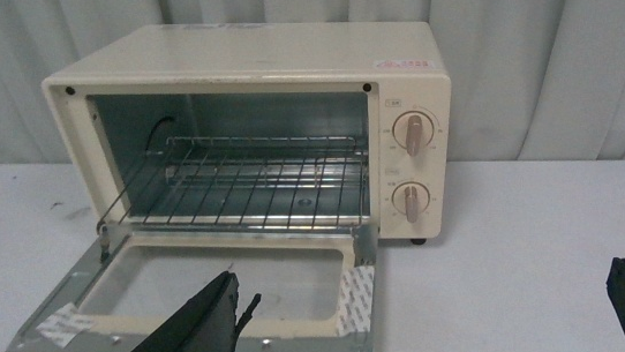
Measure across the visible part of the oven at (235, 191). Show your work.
True span ≈ 34.7 cm
Endpoints: (85, 186), (442, 198)
Span in the image = sqrt((442 - 85)^2 + (198 - 186)^2) = 357 px
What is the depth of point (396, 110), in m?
0.407
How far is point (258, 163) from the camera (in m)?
0.576
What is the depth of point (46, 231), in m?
0.535
